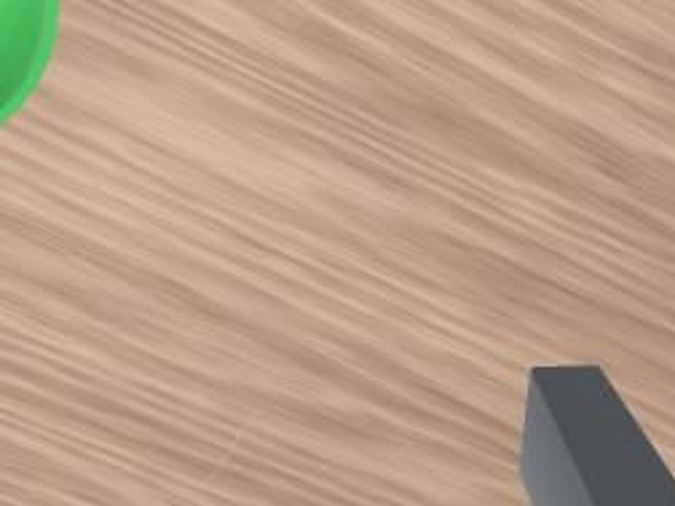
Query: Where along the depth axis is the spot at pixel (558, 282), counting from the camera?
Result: 12.5 in
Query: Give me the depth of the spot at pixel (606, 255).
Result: 12.4 in
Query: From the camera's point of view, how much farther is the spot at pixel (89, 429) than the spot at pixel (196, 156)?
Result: 1.8 in
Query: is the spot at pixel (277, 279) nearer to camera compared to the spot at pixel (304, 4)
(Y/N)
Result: N
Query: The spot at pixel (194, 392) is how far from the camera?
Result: 12.9 in
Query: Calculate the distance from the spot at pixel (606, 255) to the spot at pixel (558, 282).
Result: 0.6 in
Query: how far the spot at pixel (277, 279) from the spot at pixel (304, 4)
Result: 3.4 in
